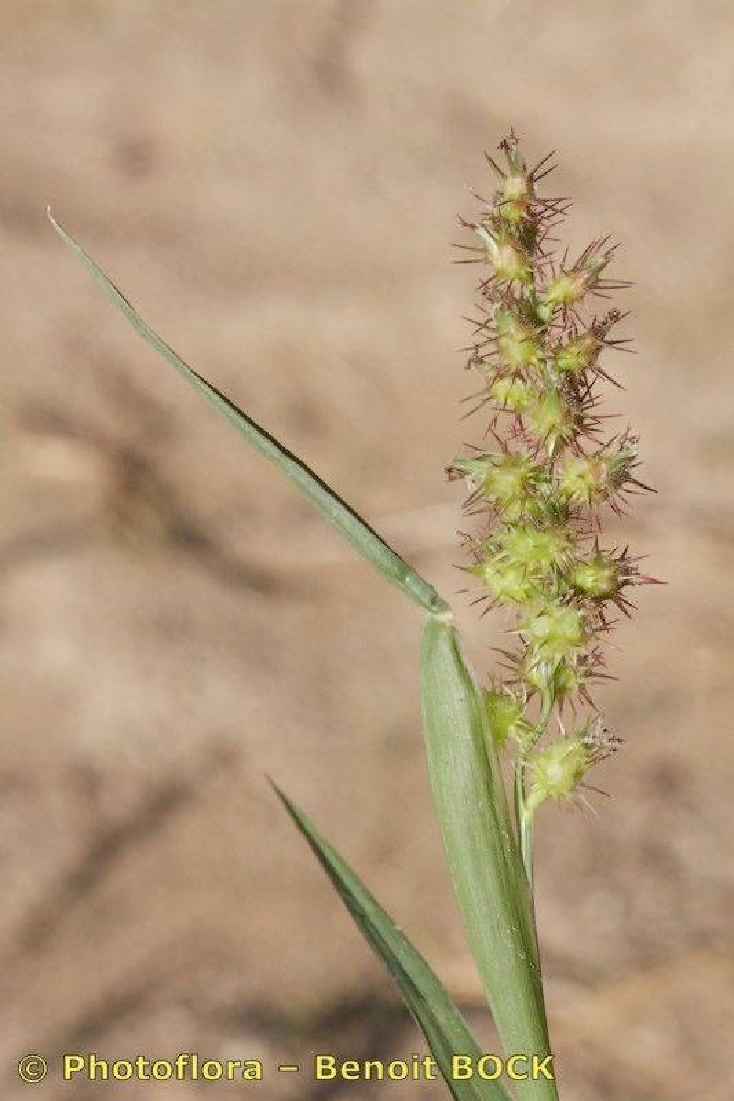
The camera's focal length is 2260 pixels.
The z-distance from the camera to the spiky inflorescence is 22 cm.
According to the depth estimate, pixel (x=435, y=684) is 22 cm from the camera.
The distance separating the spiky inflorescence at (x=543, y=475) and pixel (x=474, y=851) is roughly 4 cm.
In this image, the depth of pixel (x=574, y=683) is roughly 22 cm.
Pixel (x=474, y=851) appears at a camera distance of 22 cm.
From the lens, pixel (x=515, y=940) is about 22 cm away.
